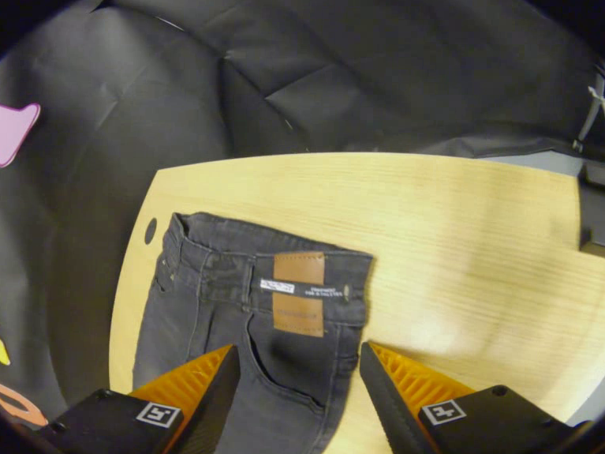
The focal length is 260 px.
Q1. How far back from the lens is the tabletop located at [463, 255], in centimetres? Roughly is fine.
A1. 13 centimetres

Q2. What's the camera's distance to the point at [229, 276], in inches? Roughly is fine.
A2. 9 inches

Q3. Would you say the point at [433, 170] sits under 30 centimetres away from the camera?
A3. yes

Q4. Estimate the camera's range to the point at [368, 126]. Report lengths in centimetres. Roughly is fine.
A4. 76 centimetres

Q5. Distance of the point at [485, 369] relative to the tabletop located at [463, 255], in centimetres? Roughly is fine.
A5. 8 centimetres

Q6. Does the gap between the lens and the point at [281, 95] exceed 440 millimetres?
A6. yes

